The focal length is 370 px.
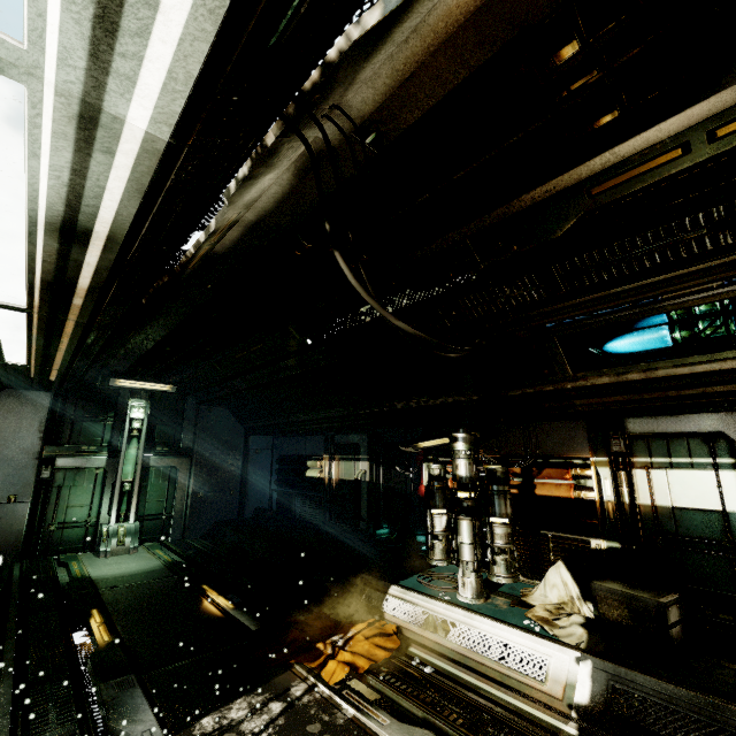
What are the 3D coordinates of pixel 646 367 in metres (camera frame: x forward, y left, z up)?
(4.37, -3.31, 0.01)

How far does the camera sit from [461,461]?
5734 mm

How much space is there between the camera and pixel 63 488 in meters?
9.45

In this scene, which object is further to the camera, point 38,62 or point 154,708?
point 154,708

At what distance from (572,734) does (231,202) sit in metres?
5.64

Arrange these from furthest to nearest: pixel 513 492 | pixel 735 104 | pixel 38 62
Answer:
pixel 513 492, pixel 735 104, pixel 38 62

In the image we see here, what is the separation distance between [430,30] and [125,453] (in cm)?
1154

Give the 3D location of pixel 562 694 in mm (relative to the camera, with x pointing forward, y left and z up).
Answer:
(3773, -1999, -3343)

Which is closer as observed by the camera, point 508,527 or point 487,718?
point 487,718

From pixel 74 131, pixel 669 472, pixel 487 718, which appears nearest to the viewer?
pixel 74 131

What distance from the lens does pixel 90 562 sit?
8664 mm

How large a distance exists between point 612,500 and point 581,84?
17.9 ft

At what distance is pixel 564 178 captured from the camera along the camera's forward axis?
3.00 meters

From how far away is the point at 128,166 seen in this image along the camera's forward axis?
6.70 feet

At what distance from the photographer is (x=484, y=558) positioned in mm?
5609

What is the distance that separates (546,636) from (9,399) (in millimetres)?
12100

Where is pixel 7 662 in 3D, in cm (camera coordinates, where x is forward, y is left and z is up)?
(451, 442, -362)

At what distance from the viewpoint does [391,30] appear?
6.13 feet

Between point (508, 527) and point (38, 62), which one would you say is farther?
point (508, 527)

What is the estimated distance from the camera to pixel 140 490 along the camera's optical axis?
10547 mm

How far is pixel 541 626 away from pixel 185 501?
1024 cm

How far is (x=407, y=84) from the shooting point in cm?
250

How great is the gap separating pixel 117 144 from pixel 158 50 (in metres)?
0.65
